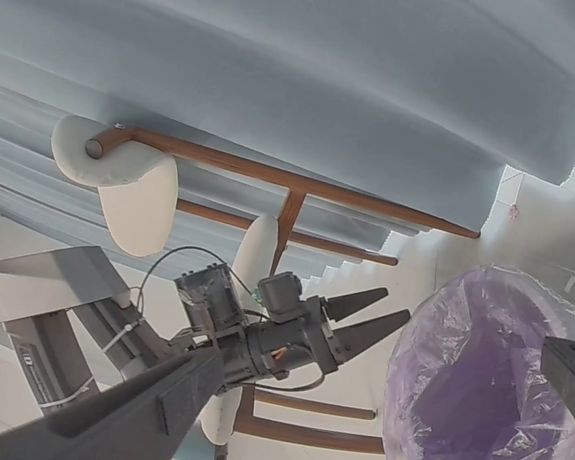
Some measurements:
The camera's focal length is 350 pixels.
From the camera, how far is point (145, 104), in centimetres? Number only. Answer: 50.5
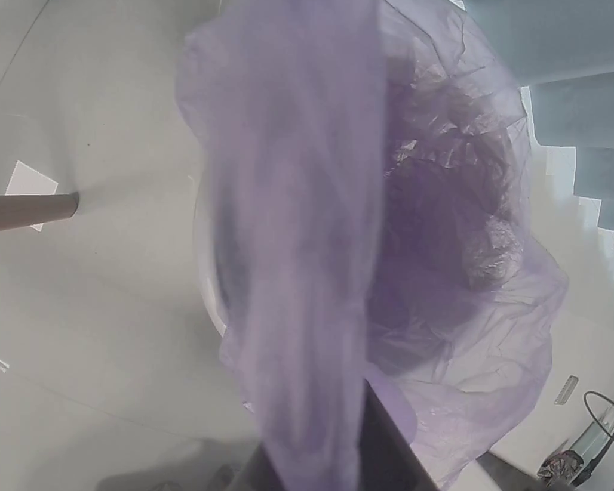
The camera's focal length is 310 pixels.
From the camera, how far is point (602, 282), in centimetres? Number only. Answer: 72.7
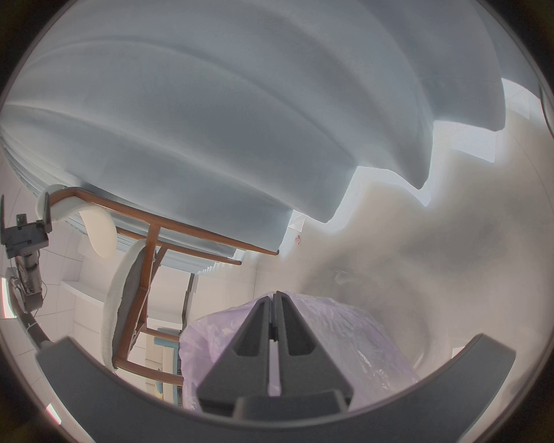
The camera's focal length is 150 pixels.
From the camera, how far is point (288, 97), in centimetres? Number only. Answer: 19.3
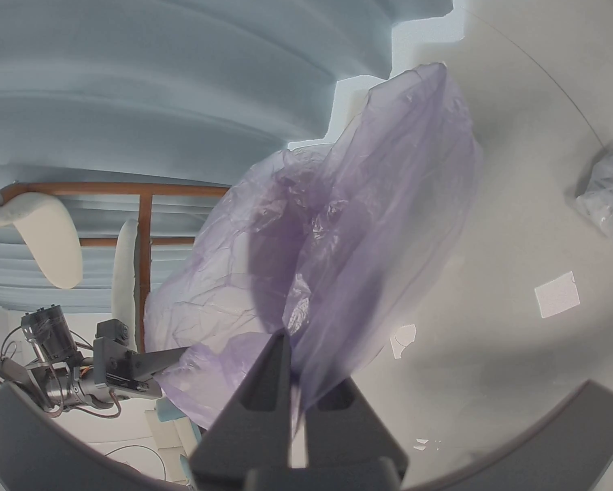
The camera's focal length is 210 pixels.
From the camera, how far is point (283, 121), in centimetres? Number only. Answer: 38.6
